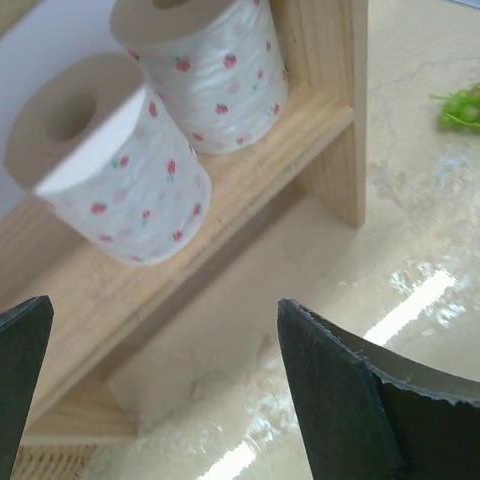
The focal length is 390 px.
<question>What width must the gripper clear to close on the roll at x=96, y=147? Answer in a sentence.</question>
<answer>To grasp the roll at x=96, y=147, the gripper must open about 9.6 cm.</answer>
<question>Before I go further, how long is the roll at x=96, y=147? Answer in a sentence.</question>
<answer>Judging from the image, the roll at x=96, y=147 is about 15.1 cm long.</answer>
<question>Along the viewing direction, how far away is the roll at x=96, y=147? Answer in a sentence.</question>
<answer>The distance from the camera to the roll at x=96, y=147 is 22.4 cm.</answer>
